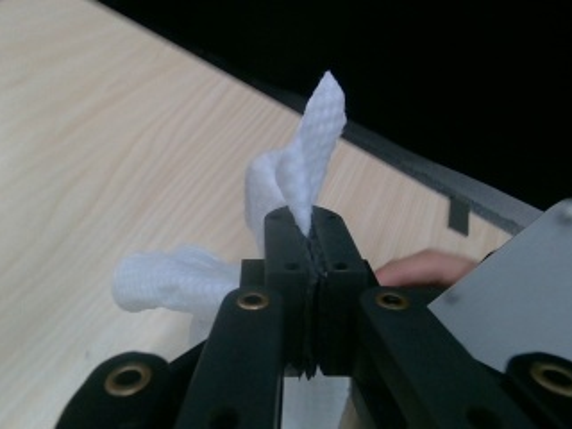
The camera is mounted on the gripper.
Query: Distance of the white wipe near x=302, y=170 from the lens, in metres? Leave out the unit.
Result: 0.124
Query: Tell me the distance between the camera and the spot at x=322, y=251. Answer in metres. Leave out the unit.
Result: 0.090
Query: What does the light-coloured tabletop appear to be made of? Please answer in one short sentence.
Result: The tabletop appears to be made of wood or a wood-effect laminate.
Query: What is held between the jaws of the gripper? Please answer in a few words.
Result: A white cloth or tissue.
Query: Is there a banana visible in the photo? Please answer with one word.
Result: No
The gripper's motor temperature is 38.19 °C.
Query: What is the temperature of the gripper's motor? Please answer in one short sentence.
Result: The temperature of the gripper's motor is 38.19 °C.
